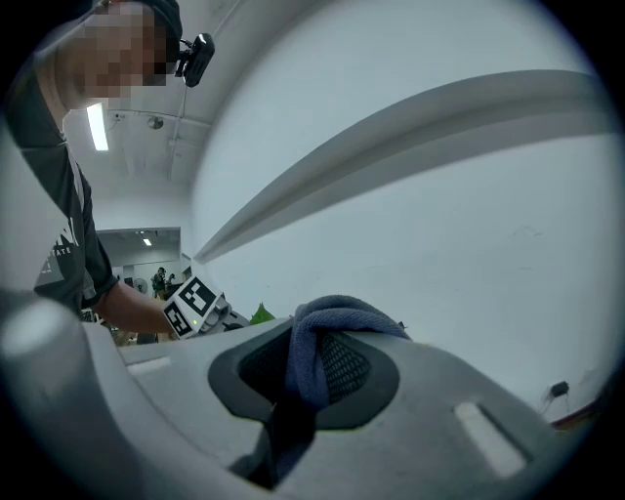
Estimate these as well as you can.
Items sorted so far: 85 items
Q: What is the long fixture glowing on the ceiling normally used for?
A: Lighting the room
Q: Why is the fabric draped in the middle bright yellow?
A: The fabric isn't yellow; it is a greyish blue.
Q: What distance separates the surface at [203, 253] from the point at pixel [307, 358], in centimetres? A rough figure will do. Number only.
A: 257
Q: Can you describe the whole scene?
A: A person in a dark T-shirt and a cap with a device attached to it stands at the left of a pale room, holding something with black and white square markers on it. A soft piece of fabric is draped in front of the camera, over a grey surface with a dark opening. A large plain wall fills the right side, and another area can be seen through an opening in the background.
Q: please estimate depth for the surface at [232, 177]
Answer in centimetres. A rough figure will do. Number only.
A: 92
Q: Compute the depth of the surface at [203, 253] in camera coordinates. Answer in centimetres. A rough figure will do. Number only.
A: 204
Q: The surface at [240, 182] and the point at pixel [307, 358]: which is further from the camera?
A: surface at [240, 182]
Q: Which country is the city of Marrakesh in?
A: Marrakesh is in Morocco.
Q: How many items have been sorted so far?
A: 85 items
